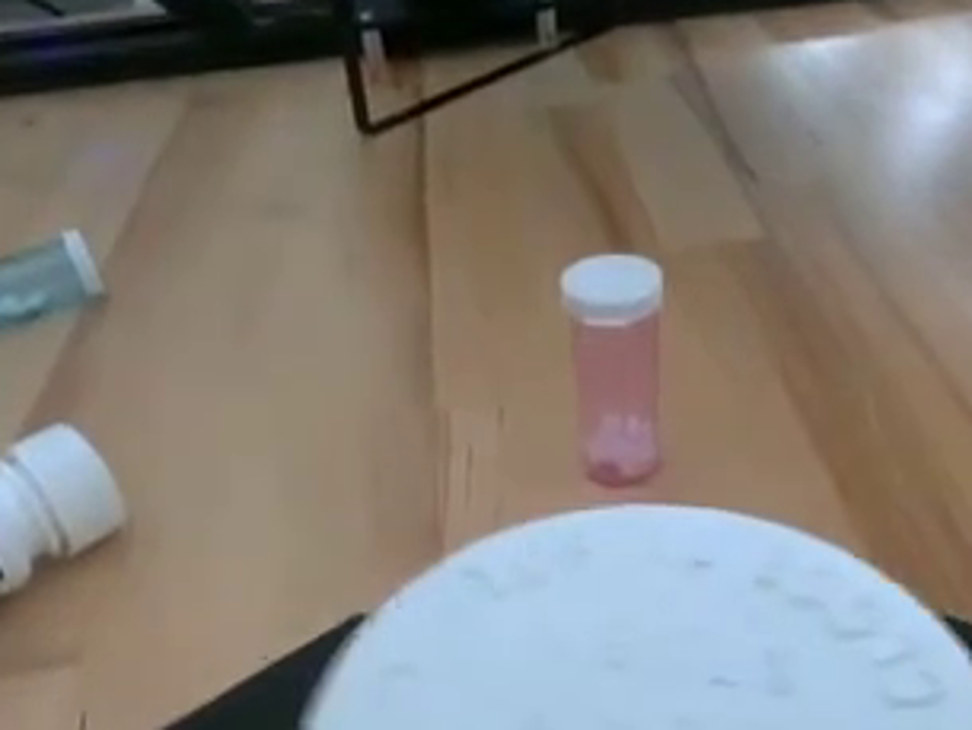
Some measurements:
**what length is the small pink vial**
Approximately 6.6 cm.

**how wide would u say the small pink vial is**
Approximately 2.2 cm.

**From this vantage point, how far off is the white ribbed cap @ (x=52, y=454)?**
Approximately 27.5 cm.

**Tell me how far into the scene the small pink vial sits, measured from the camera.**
Approximately 26.3 cm.

